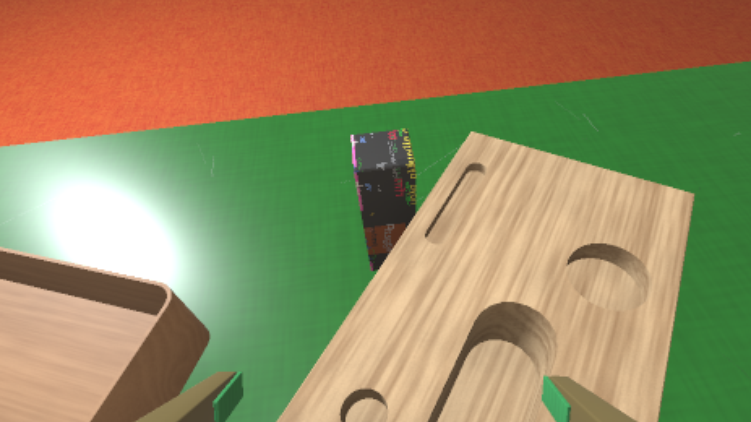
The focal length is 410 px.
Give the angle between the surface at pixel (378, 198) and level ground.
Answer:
~90°
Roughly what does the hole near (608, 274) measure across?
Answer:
~3 centimeters
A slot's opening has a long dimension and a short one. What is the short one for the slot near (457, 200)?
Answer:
~1 centimeter
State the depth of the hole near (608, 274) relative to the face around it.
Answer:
~1 centimeter
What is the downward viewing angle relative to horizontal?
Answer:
~47°
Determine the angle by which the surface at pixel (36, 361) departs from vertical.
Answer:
~90°
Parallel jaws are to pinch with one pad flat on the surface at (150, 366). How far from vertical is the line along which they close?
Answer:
~90°
